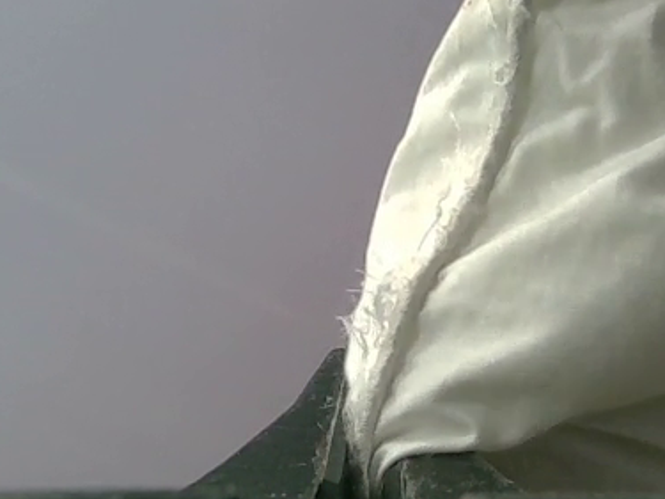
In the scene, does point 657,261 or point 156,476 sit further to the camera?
point 156,476

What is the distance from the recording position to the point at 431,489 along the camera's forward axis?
76 mm

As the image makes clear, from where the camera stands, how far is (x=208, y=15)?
0.554m

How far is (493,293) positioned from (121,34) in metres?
0.515

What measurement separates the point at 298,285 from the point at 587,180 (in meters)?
0.495

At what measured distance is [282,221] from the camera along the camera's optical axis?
58.9 cm

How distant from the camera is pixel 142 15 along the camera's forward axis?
55.1cm

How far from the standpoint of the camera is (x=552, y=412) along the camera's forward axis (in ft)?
0.341

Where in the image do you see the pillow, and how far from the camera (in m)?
(655, 210), 0.109 m

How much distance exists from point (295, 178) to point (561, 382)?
0.491 metres

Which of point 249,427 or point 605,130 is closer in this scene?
point 605,130

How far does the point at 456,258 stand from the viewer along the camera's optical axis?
110 millimetres

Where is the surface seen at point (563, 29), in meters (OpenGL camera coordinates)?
(0.041, 0.039, -0.123)

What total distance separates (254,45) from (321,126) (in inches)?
3.22

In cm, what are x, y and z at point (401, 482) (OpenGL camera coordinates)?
(0.8, -2.8, -8.1)

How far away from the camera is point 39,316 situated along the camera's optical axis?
589mm

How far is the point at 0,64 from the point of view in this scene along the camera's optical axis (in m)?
0.552

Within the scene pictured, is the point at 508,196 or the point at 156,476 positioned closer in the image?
the point at 508,196
